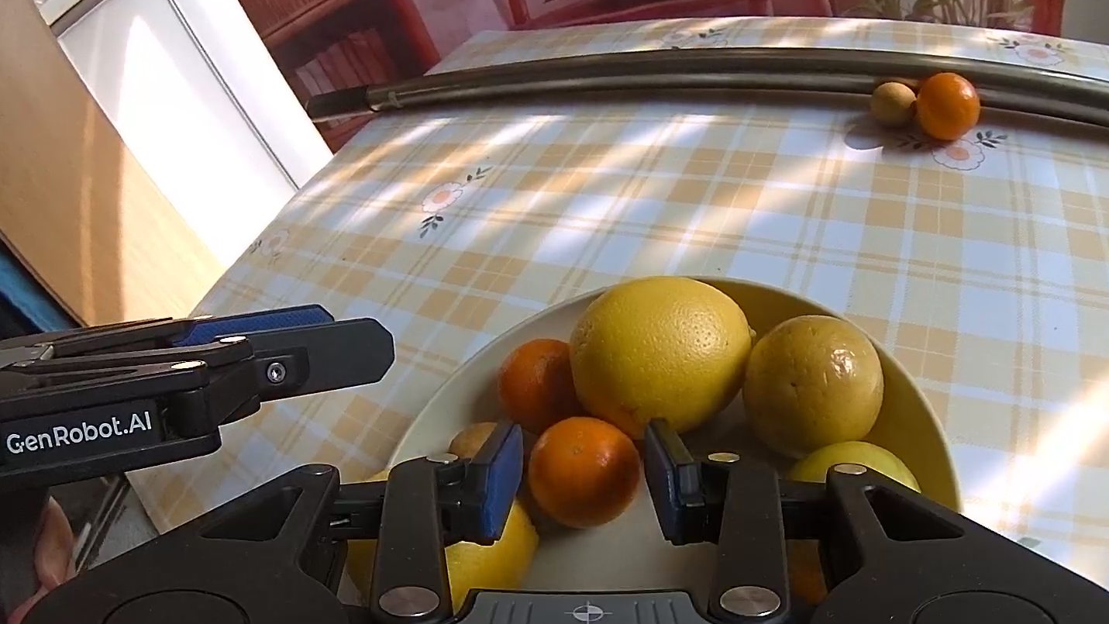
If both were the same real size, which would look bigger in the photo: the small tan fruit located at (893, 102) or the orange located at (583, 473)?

The orange.

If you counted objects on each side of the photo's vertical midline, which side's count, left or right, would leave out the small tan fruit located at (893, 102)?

Left.

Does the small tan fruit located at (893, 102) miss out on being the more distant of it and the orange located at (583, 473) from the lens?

No.

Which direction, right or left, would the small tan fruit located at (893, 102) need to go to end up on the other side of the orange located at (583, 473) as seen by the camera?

Left.

